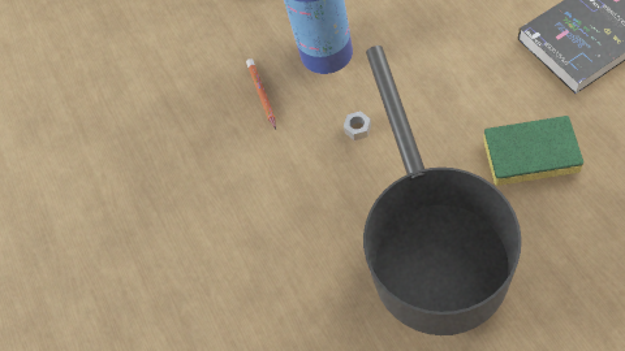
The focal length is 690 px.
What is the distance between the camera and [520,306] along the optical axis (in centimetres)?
77.7

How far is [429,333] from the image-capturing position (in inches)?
30.58

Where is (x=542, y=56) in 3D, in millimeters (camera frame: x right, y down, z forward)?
(317, -164, 917)

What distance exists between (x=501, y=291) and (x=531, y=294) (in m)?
0.097

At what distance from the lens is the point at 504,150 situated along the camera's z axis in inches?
33.18

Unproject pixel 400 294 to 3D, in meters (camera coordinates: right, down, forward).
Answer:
(0.103, 0.140, 0.804)

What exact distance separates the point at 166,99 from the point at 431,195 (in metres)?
0.408

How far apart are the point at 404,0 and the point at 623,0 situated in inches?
12.35

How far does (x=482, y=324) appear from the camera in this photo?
77.5cm

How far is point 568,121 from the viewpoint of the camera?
0.846 metres

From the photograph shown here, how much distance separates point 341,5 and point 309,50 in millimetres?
81

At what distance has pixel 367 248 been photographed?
756 millimetres

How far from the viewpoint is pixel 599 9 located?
91.8cm

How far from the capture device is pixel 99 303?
86.7 cm
